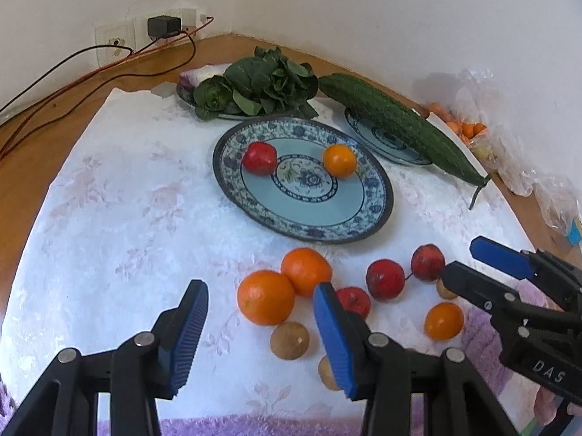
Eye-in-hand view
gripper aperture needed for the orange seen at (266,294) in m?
0.034
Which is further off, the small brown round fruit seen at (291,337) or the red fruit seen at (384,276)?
red fruit
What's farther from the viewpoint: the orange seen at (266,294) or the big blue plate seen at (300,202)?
big blue plate
